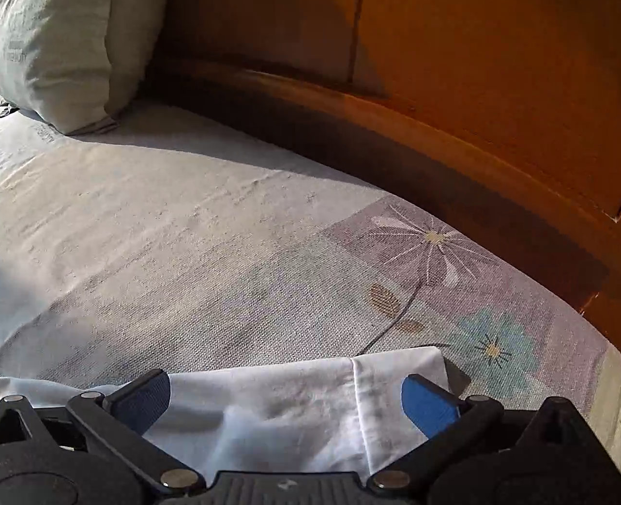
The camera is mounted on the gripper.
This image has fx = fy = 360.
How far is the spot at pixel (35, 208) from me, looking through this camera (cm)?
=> 27.6
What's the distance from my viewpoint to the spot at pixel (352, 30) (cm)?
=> 28.6
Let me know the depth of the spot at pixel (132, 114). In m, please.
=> 0.440
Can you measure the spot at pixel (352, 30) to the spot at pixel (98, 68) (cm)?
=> 31.7
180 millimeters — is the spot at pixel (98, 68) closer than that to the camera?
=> Nope
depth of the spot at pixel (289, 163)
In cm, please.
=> 34.9
